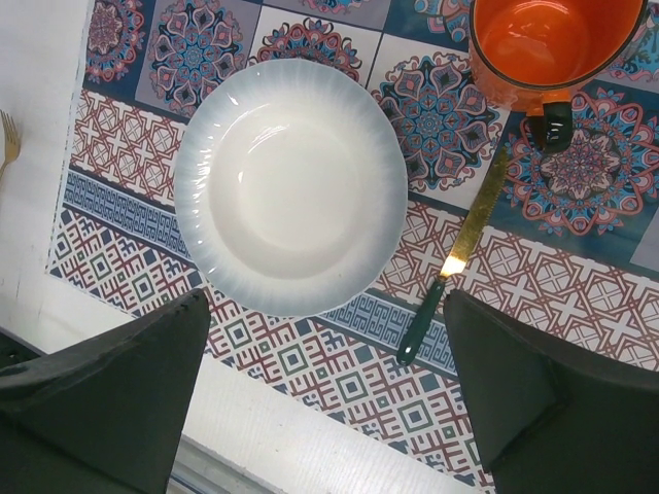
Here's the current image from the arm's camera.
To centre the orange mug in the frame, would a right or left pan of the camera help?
right
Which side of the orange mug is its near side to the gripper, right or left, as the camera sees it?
left
